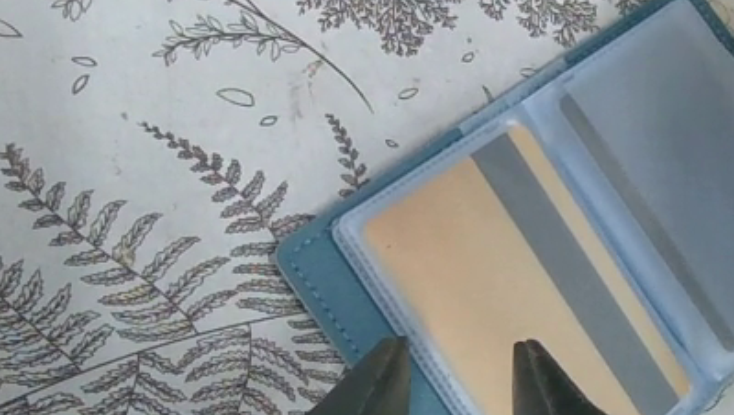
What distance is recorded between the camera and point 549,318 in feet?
0.639

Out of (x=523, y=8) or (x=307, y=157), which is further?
(x=523, y=8)

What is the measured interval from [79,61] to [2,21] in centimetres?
1.7

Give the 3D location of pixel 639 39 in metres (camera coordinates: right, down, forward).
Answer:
(0.079, -0.048, 0.222)

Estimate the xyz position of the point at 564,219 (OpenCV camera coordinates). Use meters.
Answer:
(0.052, 0.003, 0.203)

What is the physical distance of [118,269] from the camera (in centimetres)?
18.1

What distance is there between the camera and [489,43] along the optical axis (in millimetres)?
220

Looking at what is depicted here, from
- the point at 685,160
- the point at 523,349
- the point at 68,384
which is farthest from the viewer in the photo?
the point at 685,160

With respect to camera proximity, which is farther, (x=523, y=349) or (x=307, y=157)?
(x=307, y=157)

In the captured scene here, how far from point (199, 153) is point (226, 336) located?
4.3 cm

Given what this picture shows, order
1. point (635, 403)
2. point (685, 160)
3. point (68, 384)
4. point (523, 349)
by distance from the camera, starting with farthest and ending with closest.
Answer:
point (685, 160), point (635, 403), point (68, 384), point (523, 349)

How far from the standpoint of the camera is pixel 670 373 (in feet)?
0.656

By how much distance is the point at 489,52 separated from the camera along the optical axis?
21.9 centimetres

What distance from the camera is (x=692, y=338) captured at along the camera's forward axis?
0.672ft

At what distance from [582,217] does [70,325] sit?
0.410ft

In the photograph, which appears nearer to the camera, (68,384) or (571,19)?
(68,384)

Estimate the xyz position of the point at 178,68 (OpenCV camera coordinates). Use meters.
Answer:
(-0.043, -0.032, 0.195)

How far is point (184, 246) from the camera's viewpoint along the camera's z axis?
18.6cm

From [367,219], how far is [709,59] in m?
0.118

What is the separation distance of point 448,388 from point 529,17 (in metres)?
0.109

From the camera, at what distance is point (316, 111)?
0.202 m

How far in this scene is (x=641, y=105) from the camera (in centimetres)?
21.5
